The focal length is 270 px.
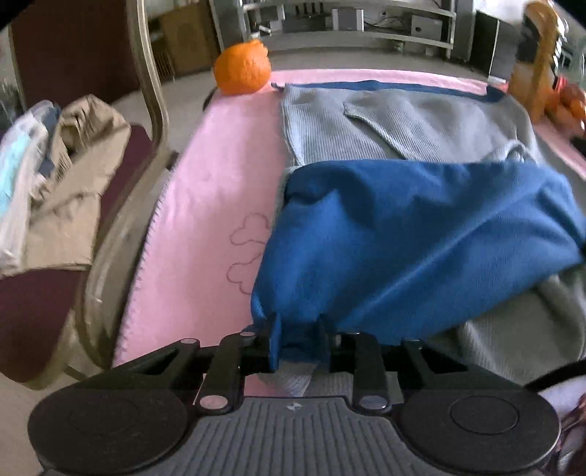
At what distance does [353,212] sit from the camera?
18.3cm

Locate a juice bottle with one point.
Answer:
(538,62)

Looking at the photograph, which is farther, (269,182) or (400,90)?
(400,90)

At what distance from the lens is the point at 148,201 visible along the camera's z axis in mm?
273

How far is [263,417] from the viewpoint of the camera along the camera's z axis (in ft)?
0.180

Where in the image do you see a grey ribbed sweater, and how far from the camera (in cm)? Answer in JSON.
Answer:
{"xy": [396, 121], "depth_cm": 29.1}

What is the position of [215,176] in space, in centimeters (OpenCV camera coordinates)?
(-8.6, -8.8, 27.4)

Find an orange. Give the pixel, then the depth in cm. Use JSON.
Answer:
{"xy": [242, 69], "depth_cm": 33.8}

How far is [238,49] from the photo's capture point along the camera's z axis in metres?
0.328

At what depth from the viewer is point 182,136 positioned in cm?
115.0

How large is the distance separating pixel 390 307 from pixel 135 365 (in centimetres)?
13.3

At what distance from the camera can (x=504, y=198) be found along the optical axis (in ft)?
0.516

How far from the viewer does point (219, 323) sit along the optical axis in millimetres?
183

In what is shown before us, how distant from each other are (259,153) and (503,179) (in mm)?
247

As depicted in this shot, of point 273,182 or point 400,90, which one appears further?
point 400,90

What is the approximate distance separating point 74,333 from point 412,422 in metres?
0.268

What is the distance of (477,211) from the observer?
15.8 centimetres

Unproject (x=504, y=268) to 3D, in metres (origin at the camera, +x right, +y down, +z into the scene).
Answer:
(0.145, 0.007, 0.148)

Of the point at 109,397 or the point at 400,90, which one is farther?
the point at 400,90

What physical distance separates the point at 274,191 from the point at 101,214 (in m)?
0.178

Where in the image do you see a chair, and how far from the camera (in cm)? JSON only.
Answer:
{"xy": [121, 204], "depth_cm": 24.1}

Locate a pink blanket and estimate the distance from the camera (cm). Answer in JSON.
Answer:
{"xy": [216, 182], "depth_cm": 26.7}
